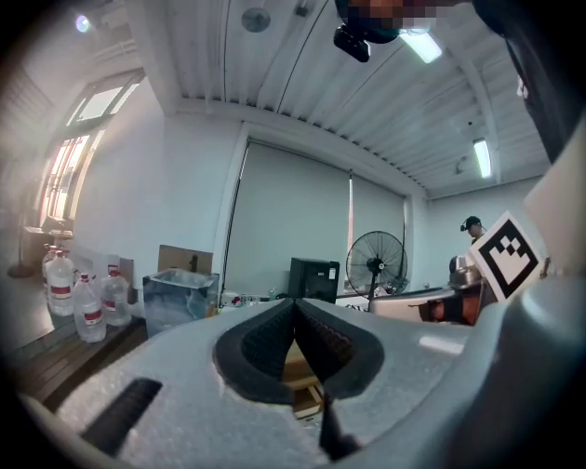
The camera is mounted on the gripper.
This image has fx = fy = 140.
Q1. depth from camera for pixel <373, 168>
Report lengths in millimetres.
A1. Its depth is about 2236 millimetres.

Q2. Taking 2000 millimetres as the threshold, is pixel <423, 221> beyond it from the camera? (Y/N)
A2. Y

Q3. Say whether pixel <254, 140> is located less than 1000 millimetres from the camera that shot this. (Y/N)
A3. N

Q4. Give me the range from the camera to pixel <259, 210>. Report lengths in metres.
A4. Depth: 1.779 metres.

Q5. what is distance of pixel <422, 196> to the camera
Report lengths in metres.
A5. Close to 2.889 metres.

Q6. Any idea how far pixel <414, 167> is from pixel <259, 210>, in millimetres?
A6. Looks like 3279 millimetres.

